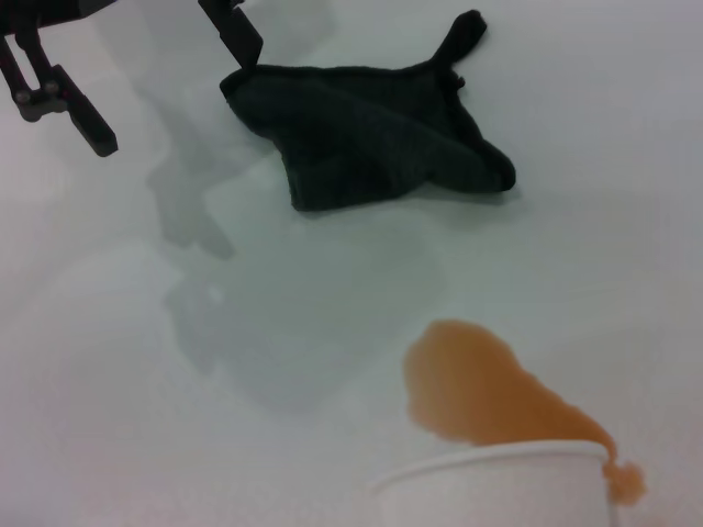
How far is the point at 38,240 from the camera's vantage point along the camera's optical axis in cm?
33.4

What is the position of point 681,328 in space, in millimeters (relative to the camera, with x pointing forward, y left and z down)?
(274, -131, 26)

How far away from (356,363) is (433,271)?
56 mm

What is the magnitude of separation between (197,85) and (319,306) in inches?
6.55

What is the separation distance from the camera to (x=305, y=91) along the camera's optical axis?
328mm

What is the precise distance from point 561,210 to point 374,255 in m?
0.090

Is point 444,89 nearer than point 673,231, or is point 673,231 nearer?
point 673,231

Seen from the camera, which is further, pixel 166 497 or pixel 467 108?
pixel 467 108

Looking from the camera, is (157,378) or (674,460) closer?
(674,460)

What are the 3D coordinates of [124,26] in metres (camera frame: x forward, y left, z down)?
(0.417, 0.145, -0.148)

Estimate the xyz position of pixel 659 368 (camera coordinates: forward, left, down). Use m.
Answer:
(0.266, -0.119, 0.041)

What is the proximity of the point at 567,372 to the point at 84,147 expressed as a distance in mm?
274

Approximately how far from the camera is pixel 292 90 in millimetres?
331

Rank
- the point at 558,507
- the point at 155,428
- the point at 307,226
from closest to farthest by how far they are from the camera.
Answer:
the point at 558,507
the point at 155,428
the point at 307,226

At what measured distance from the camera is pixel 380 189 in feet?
1.040

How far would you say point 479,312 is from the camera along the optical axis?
28.7 centimetres

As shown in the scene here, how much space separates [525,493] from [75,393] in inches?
7.45

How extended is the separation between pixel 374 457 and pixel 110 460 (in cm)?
10.7

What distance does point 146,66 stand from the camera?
0.396m

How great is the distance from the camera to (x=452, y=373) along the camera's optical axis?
0.273 m

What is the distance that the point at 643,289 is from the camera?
28.5cm

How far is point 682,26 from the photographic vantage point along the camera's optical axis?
366 millimetres

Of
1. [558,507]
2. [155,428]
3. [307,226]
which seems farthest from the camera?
[307,226]
